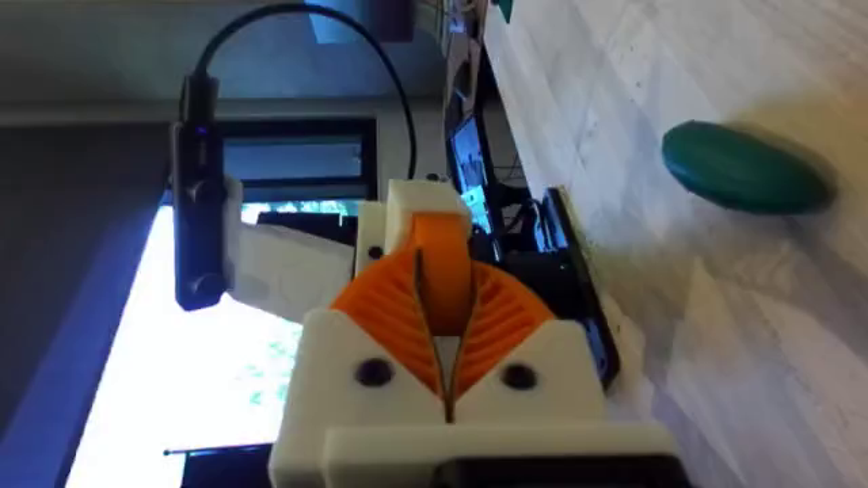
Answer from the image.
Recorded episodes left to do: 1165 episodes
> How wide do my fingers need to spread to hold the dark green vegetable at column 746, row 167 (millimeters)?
Approx. 30 millimetres
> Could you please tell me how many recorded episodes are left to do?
There are 1165 episodes left to do.
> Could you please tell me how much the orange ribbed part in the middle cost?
I'm sorry, but I can't tell its price from a photo.
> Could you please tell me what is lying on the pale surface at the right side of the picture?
A smooth, dark green oval object.
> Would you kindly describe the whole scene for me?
The photo is turned on its side and shows a white and orange gripper-like mechanism beside a pale, wood-patterned surface. A smooth, dark green oval object lies on that surface. Behind them are a bright window, a lit screen and a black device with a cable.
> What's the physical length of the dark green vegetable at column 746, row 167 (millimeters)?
Approx. 81 millimetres
